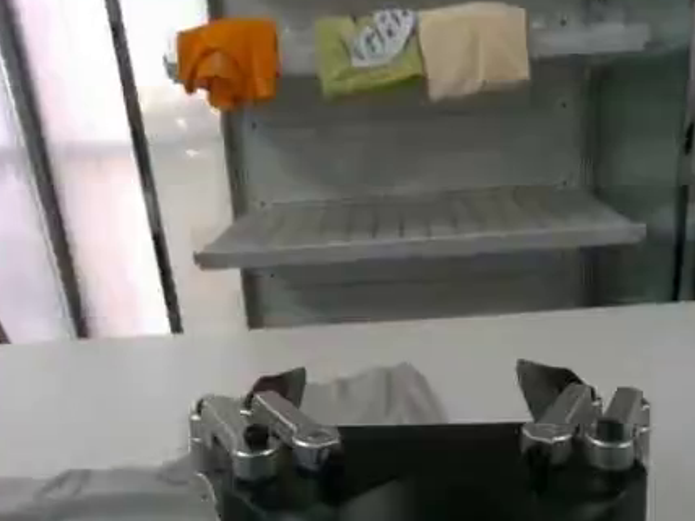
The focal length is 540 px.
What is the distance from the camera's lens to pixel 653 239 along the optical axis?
1.00 metres

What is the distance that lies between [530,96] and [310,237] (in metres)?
0.66

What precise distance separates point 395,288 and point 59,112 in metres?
1.16

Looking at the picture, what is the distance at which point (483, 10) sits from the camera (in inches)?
37.22

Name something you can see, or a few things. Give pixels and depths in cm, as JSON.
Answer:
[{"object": "sleeve", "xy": [380, 396], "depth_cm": 39.9}]

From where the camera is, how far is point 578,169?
1336mm

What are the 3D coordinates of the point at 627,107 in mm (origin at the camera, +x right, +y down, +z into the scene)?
(591, -322, 1080)

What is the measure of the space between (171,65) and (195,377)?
79.4cm

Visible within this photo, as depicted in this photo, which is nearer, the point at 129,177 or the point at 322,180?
the point at 322,180

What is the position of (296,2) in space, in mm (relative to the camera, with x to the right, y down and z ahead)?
(-124, -636, 1348)

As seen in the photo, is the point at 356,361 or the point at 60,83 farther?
the point at 60,83

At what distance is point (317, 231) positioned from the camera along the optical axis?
117.5cm

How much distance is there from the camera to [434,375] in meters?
0.43

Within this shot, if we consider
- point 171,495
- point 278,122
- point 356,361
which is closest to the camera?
point 171,495

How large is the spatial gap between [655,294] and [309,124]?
0.91m

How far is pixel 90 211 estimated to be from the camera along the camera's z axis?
5.890 feet

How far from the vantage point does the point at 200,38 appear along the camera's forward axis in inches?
39.83

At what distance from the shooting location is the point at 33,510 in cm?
33.6
